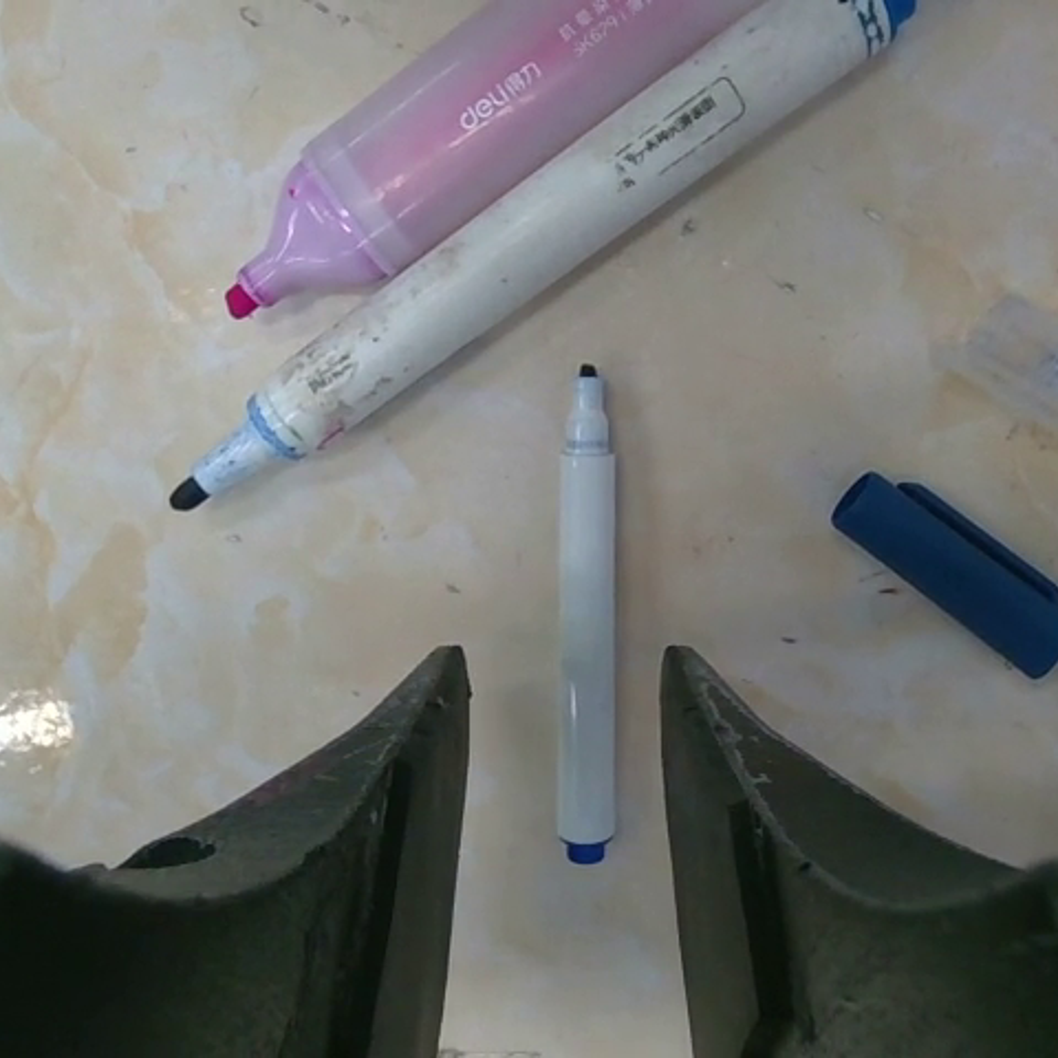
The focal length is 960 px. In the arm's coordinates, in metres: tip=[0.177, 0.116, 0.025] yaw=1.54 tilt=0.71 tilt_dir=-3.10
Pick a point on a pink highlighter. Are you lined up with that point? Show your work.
Pink highlighter: pixel (541, 65)
Where the gripper would land if lowered straight down: (572, 642)
Offset right in the image ≈ -0.005 m
Offset up in the image ≈ 0.090 m
Image right, in the arm's axes = (cos(yaw), sin(yaw)) = (cos(1.54), sin(1.54)) = (0.031, 1.000)
Image up, in the arm's axes = (-sin(yaw), cos(yaw)) = (-1.000, 0.031)
Move = offset right × image right + offset up × image up = -0.005 × (0.031, 1.000) + 0.090 × (-1.000, 0.031) = (-0.090, -0.002) m
New position = tip + move = (0.177, 0.116) + (-0.090, -0.002) = (0.087, 0.114) m
Distance to move = √((-0.090)² + (-0.002)²) = 0.090 m
Lined up (within 0.02 m)? 0.090 ≥ 0.02, so no
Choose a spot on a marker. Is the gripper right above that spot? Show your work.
Marker: pixel (801, 42)
Where the gripper would land if lowered straight down: (572, 642)
Offset right in the image ≈ 0.032 m
Offset up in the image ≈ 0.092 m
Image right, in the arm's axes = (cos(yaw), sin(yaw)) = (cos(1.54), sin(1.54)) = (0.031, 1.000)
Image up, in the arm's axes = (-sin(yaw), cos(yaw)) = (-1.000, 0.031)
Move = offset right × image right + offset up × image up = 0.032 × (0.031, 1.000) + 0.092 × (-1.000, 0.031) = (-0.091, 0.035) m
New position = tip + move = (0.177, 0.116) + (-0.091, 0.035) = (0.086, 0.151) m
Distance to move = √((-0.091)² + 0.035²) = 0.097 m
Lined up (within 0.02 m)? 0.097 ≥ 0.02, so no
